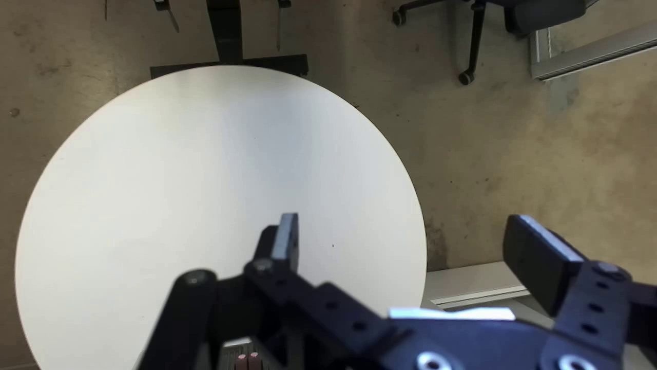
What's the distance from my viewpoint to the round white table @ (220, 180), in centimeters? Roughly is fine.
82 cm.

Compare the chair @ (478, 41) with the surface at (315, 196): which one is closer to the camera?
That would be the surface at (315, 196).

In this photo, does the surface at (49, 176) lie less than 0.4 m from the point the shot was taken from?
nope

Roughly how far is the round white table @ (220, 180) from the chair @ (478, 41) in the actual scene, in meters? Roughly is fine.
It's about 1.29 m.

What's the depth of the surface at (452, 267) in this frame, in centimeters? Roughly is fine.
Looks like 176 cm.

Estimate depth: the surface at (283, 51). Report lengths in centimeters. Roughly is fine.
That's 156 cm.

